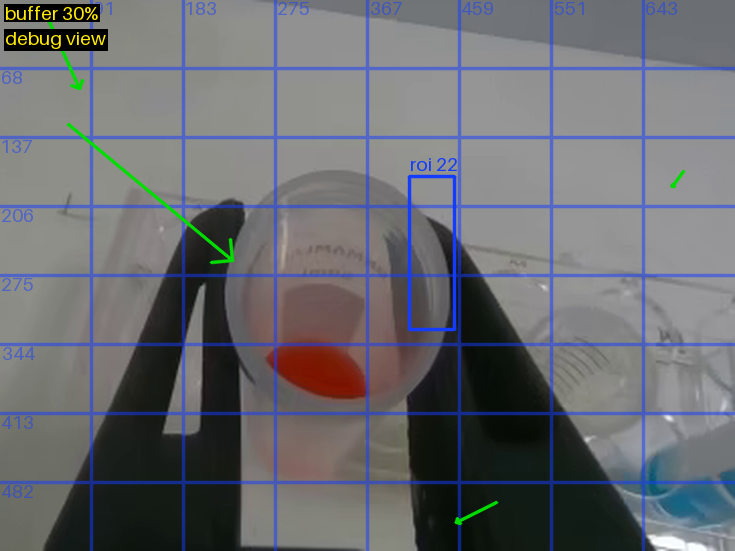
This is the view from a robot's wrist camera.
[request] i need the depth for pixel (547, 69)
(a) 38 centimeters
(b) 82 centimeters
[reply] (a)
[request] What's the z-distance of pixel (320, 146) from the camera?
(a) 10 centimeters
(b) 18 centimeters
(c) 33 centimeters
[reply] (c)
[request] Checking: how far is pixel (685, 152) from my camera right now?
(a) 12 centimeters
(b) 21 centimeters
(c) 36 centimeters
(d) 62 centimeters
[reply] (c)
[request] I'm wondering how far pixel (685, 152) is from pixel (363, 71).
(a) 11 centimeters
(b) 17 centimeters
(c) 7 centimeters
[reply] (b)
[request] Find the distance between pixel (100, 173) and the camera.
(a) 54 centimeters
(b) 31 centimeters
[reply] (b)
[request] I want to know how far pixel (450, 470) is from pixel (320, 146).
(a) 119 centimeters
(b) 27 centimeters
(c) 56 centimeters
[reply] (b)
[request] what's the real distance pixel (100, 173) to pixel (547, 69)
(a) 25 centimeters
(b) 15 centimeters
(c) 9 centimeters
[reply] (a)
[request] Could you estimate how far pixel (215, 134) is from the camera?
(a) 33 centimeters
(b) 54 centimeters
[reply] (a)
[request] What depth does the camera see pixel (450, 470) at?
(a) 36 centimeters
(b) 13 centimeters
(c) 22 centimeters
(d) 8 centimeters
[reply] (d)
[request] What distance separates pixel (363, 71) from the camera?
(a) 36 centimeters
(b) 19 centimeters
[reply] (a)
